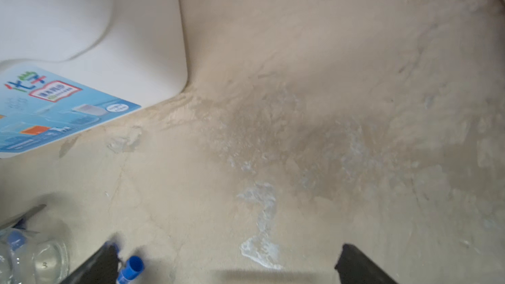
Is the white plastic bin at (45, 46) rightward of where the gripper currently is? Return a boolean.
False
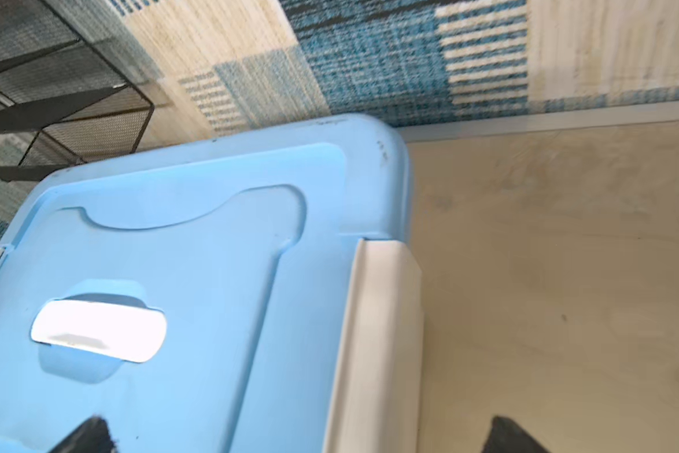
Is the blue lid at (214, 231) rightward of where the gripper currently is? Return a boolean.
False
